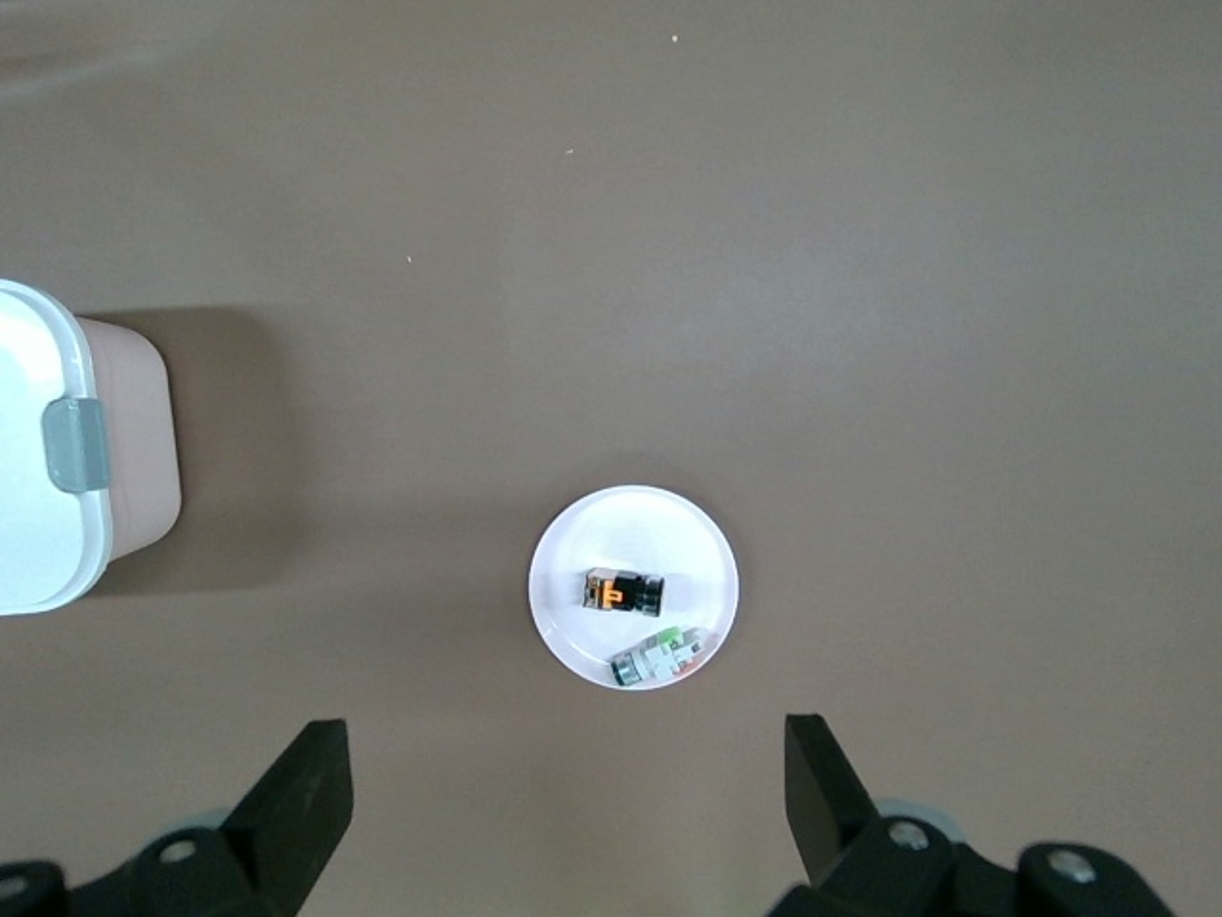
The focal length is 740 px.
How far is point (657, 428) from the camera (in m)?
0.653
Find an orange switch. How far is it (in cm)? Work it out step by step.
Pixel: (627, 591)
Edges: (585, 587), (661, 596)
Apparent span = √((661 − 585)² + (596 − 587)²) = 77 px
Real span ≈ 6.6 cm
Depth = focal length × real span ÷ apparent span = 740 × 6.6 ÷ 77 = 63.4 cm
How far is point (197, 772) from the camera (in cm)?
69.7
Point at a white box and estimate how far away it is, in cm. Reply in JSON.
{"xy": [35, 554], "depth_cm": 51.8}
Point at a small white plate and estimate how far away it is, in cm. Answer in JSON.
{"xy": [701, 558], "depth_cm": 66.0}
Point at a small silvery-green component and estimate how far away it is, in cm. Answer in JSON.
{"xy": [659, 661], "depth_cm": 64.3}
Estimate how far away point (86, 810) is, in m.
0.705
